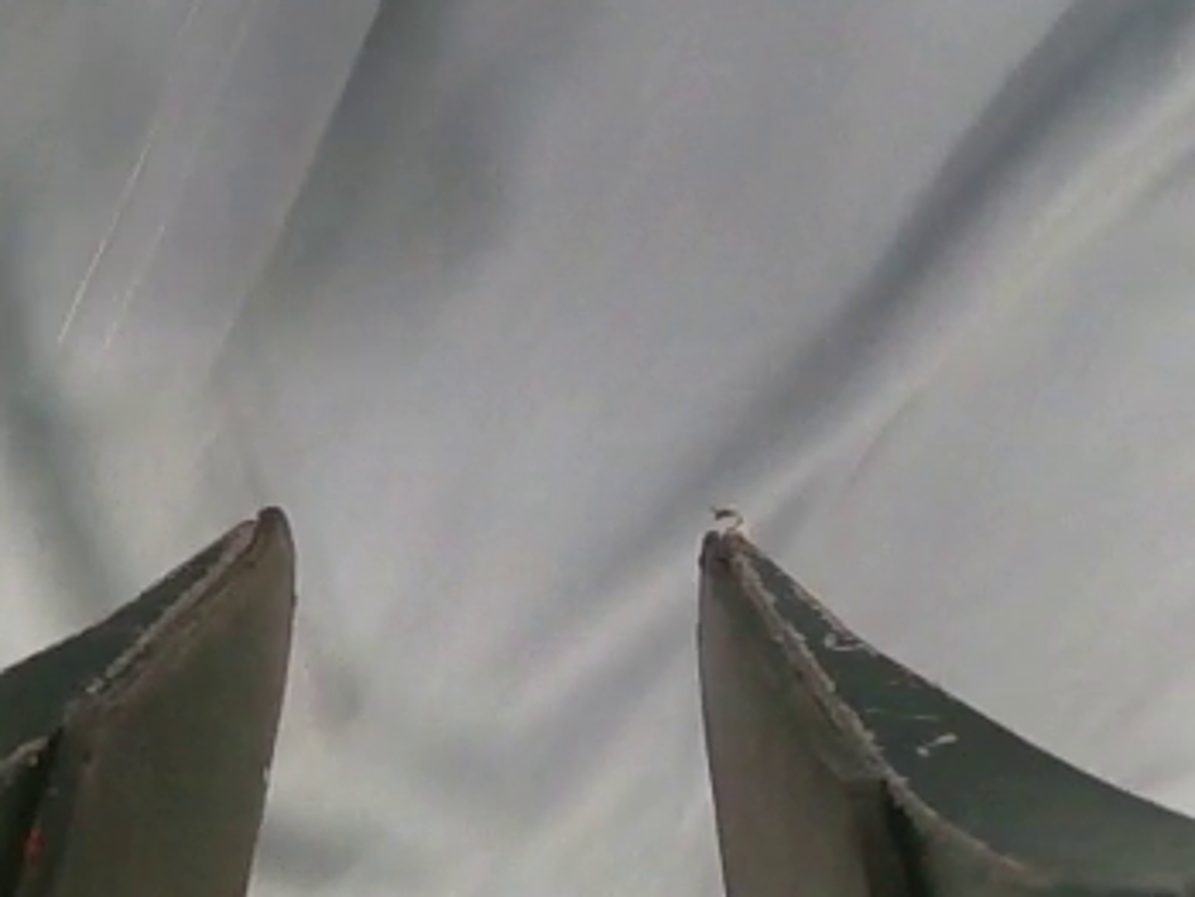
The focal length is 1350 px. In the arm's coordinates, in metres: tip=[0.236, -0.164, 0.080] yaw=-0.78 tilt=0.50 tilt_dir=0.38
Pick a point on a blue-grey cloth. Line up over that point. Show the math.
Blue-grey cloth: pixel (494, 73)
Spot straight below the gripper: (417, 327)
Offset right in the image ≈ 0.012 m
Offset up in the image ≈ 0.040 m
Image right, in the arm's axes = (cos(yaw), sin(yaw)) = (cos(-0.78), sin(-0.78)) = (0.711, -0.703)
Image up, in the arm's axes = (-sin(yaw), cos(yaw)) = (0.703, 0.711)
Move = offset right * image right + offset up * image up = 0.012 * (0.711, -0.703) + 0.040 * (0.703, 0.711) = (0.037, 0.020) m
New position = tip + move = (0.236, -0.164) + (0.037, 0.020) = (0.273, -0.144) m
Length of the move = sqrt(0.037^2 + 0.020^2) = 0.042 m
Already lined up (within 0.02 m)? 0.042 >= 0.02, so no
